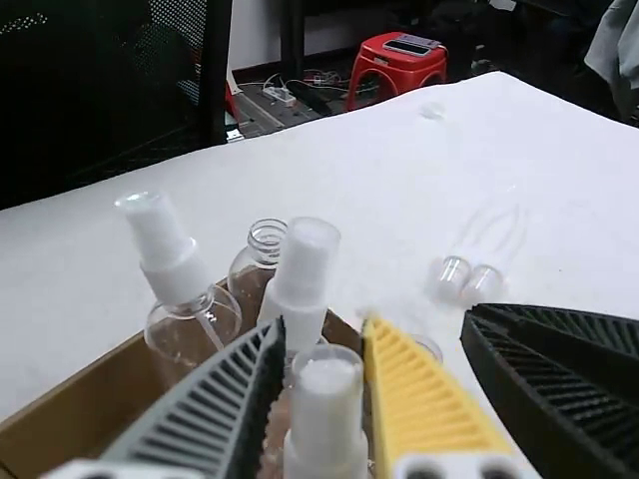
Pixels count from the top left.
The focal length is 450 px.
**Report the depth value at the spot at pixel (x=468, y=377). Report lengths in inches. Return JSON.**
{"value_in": 11.5}

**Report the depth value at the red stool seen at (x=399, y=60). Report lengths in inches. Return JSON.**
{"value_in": 62.9}

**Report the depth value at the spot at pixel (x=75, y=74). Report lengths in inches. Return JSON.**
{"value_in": 20.9}

